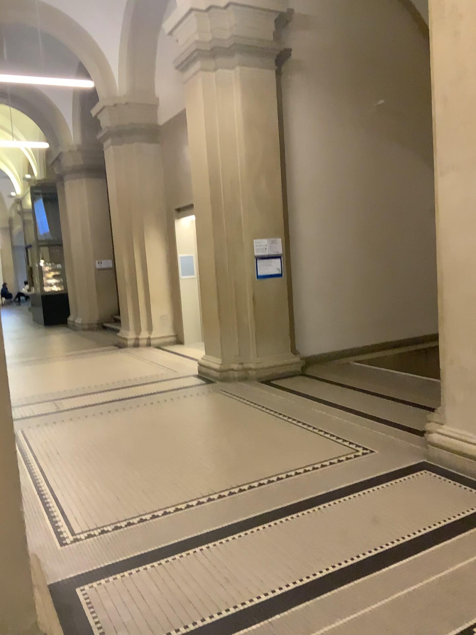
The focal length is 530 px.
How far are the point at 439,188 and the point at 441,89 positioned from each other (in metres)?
0.65

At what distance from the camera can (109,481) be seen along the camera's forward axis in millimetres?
3826

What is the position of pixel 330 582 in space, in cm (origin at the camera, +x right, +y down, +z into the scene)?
(44, 128, 248)

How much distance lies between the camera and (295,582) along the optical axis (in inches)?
98.3

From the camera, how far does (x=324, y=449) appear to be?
4.20m

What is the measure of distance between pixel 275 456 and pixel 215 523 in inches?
42.3

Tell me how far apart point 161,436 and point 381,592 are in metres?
2.64

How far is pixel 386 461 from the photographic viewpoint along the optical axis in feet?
12.7

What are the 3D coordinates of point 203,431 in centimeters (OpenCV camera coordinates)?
(-30, 108, 472)

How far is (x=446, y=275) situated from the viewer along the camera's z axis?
146 inches

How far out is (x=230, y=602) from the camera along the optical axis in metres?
2.37

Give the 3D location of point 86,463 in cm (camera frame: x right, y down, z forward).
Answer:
(-119, 121, 417)

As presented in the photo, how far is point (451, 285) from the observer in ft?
11.8

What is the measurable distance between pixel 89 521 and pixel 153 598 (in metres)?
0.95

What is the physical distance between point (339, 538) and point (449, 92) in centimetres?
288

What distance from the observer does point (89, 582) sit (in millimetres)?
2613

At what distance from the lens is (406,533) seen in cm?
286
